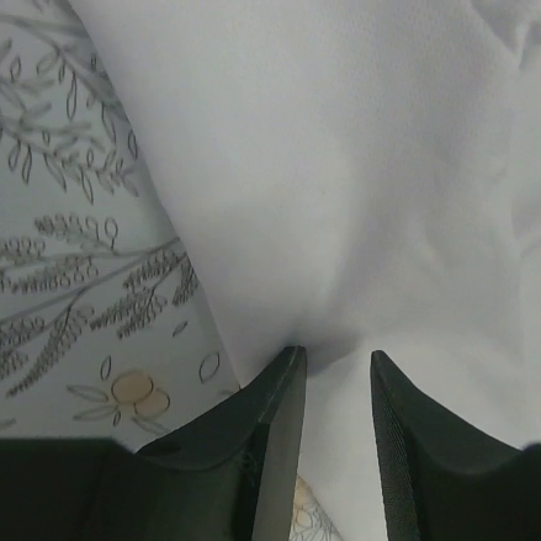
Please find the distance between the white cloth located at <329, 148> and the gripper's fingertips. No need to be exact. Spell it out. Six centimetres
